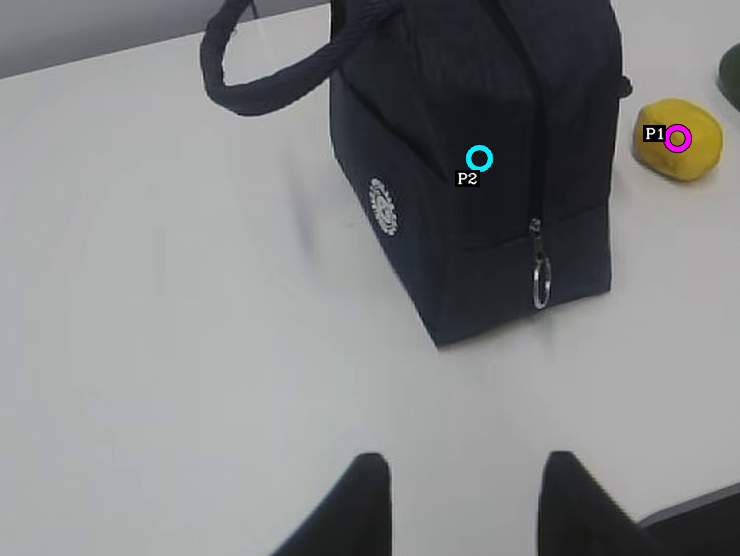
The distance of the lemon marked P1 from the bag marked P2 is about 22 centimeters.
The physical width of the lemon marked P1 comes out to 7 centimeters.
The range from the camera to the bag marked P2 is 35 centimeters.
